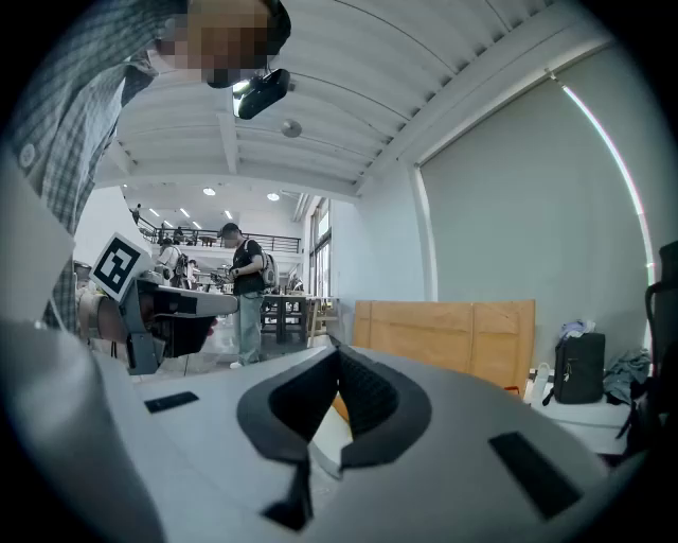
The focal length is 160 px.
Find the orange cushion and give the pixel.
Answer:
[337, 408]

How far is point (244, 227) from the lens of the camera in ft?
20.019

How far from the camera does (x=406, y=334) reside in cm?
140.6

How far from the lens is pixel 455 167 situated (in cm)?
116.0

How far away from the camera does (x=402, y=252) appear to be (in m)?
1.618

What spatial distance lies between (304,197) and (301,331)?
207.43 inches

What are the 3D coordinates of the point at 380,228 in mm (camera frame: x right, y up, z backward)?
(570, 533, -1981)

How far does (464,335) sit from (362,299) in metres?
1.473

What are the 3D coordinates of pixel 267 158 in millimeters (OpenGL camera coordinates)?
(-939, 1521, -1830)

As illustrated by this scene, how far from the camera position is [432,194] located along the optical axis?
1431mm

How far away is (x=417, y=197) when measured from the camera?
1492 mm

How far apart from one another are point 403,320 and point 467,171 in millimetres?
1528

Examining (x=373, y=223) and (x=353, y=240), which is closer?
(x=373, y=223)

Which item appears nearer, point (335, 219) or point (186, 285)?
point (186, 285)

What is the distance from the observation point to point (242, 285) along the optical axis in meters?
1.579

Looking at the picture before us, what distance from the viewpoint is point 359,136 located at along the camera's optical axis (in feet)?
5.136

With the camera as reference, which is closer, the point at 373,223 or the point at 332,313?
the point at 373,223

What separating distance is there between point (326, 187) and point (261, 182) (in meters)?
0.970
